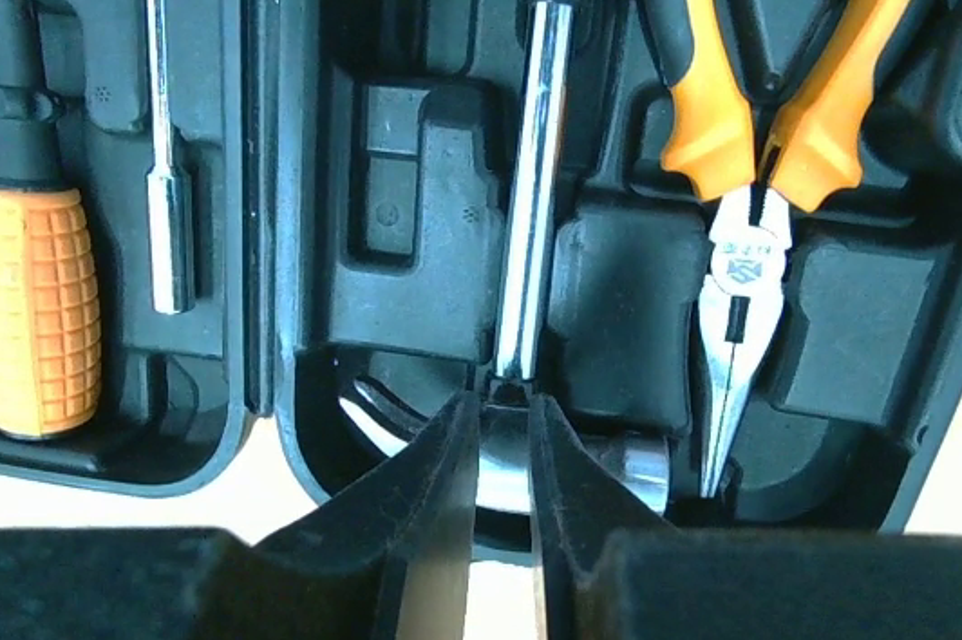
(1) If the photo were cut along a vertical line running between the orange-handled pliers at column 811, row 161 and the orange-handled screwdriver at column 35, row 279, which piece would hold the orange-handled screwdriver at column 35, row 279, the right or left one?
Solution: left
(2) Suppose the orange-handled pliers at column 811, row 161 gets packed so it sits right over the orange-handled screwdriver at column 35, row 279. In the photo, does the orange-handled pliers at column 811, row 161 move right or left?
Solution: left
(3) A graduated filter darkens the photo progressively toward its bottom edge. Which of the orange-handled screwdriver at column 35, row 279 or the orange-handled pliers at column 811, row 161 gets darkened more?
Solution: the orange-handled screwdriver
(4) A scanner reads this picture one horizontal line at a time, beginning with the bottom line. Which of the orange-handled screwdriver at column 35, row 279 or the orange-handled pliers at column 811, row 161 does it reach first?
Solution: the orange-handled screwdriver
